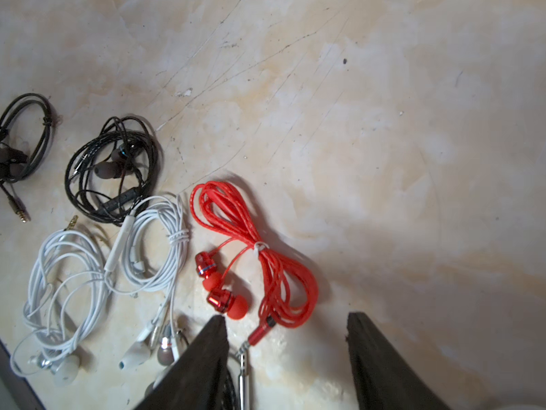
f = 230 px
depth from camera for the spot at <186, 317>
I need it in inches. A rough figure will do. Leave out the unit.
6
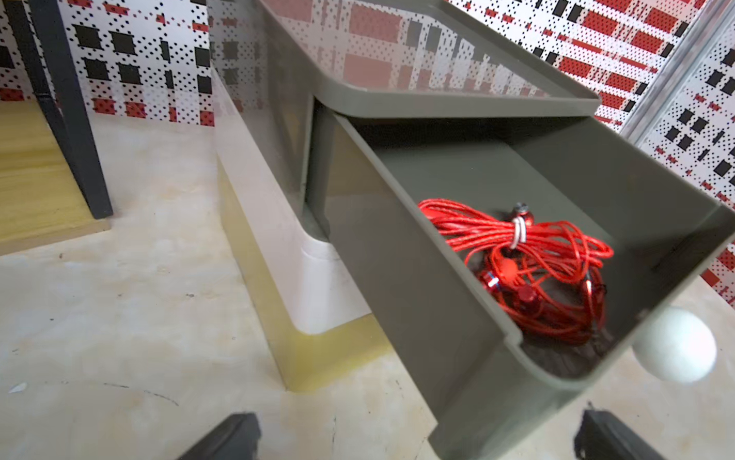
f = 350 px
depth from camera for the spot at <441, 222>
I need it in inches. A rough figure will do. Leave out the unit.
7
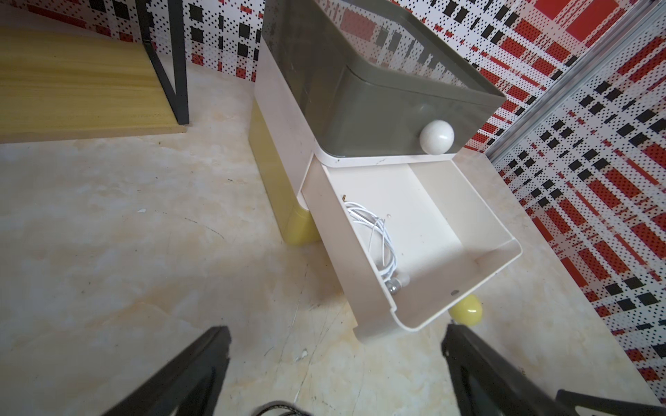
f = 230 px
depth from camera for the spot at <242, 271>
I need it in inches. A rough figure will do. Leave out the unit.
10
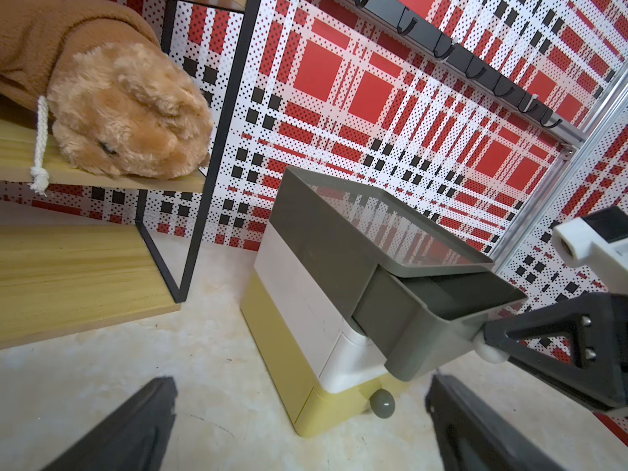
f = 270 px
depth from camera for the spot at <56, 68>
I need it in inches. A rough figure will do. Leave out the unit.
8
